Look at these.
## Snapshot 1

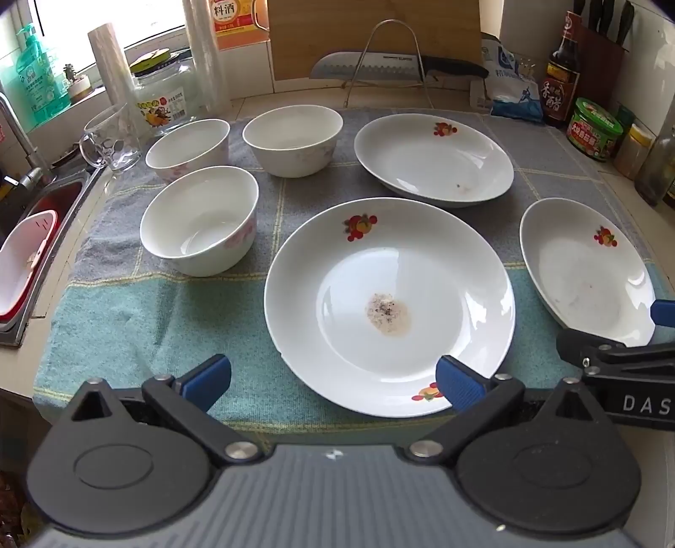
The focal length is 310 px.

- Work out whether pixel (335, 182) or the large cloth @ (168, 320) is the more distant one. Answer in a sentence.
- That would be pixel (335, 182).
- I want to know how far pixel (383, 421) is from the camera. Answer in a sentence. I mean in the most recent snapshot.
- It's about 0.191 m away.
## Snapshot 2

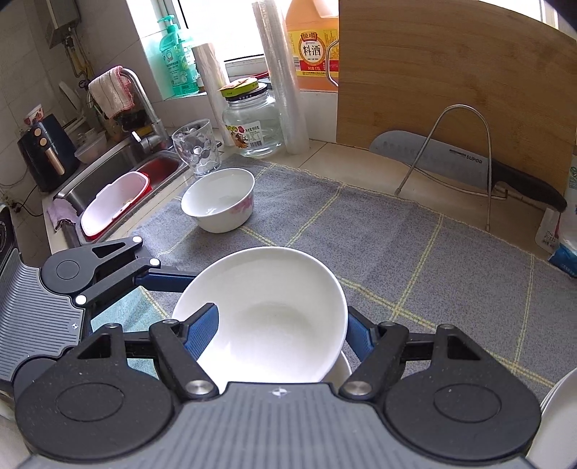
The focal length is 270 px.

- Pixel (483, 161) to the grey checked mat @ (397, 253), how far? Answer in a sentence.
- My estimate is 0.168 m.
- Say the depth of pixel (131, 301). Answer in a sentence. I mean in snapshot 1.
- The camera is 0.253 m from pixel (131, 301).
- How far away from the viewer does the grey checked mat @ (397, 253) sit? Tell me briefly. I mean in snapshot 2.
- Close to 0.291 m.
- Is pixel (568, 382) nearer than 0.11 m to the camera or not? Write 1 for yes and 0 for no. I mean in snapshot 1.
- 1
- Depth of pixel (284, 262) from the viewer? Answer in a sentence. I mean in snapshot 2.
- It's about 0.162 m away.
